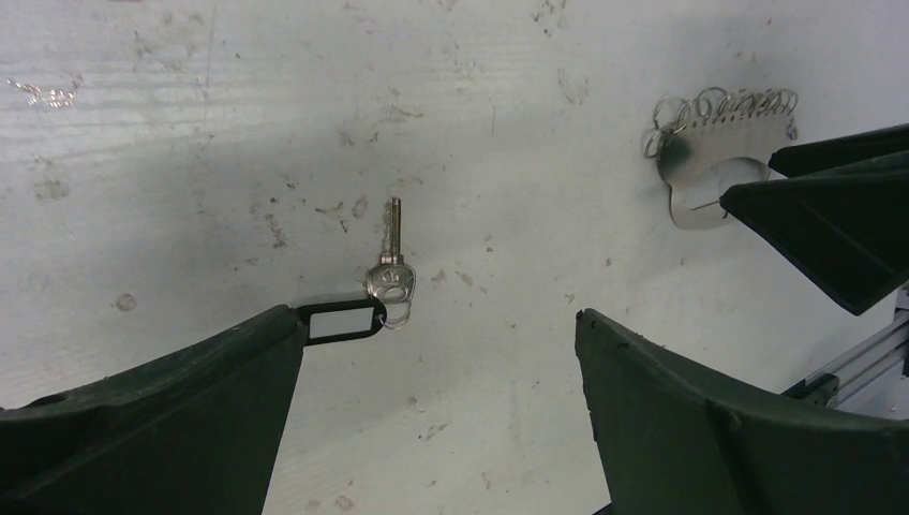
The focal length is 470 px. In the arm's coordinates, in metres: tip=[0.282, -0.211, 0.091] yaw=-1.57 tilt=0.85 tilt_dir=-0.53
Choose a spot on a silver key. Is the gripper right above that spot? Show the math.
Silver key: pixel (392, 276)
Spot straight below the gripper: (355, 271)
Offset right in the image ≈ 0.019 m
Offset up in the image ≈ -0.004 m
Image right, in the arm's axes = (cos(yaw), sin(yaw)) = (cos(-1.57), sin(-1.57)) = (0.001, -1.000)
Image up, in the arm's axes = (-sin(yaw), cos(yaw)) = (1.000, 0.001)
Move = offset right · image right + offset up · image up = 0.019 · (0.001, -1.000) + (-0.004) · (1.000, 0.001) = (-0.004, -0.019) m
Goal = tip + move = (0.282, -0.211) + (-0.004, -0.019) = (0.278, -0.230) m
Distance to move = √((-0.004)² + (-0.019)²) = 0.019 m
Lined up (within 0.02 m)? 0.019 < 0.02, so yes
